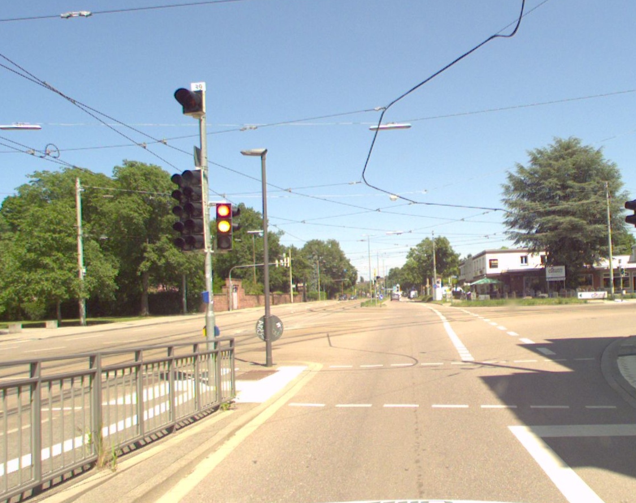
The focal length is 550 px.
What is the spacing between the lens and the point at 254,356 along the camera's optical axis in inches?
572

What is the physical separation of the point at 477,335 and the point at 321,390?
1023 cm

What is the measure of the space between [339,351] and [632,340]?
7907 millimetres

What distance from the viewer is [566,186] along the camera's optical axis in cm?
5872

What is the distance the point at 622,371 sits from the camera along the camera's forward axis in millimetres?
9008

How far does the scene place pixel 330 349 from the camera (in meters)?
15.4

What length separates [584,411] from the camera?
6.51 metres

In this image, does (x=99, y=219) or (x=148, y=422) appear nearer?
(x=148, y=422)

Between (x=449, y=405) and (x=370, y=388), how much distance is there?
1.81m

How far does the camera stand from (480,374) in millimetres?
9637

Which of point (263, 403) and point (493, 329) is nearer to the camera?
point (263, 403)

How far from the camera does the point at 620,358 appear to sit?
10535 mm

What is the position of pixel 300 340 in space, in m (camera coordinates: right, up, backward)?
(-0.46, -3.04, -19.04)

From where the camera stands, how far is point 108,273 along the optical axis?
1684 inches

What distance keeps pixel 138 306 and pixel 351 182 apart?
146ft

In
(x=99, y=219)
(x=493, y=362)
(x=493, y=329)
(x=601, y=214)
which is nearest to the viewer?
(x=493, y=362)

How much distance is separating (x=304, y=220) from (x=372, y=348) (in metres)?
14.2

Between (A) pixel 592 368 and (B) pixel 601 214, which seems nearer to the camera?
(A) pixel 592 368

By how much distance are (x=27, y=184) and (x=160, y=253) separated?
490 inches

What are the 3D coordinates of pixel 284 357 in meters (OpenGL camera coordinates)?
(-0.75, -2.66, -13.98)

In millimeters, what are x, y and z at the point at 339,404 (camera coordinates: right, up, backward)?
(351, -2138, -7639)

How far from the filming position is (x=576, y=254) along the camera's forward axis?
2284 inches

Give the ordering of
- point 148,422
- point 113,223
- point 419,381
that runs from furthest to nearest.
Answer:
point 113,223 > point 419,381 > point 148,422
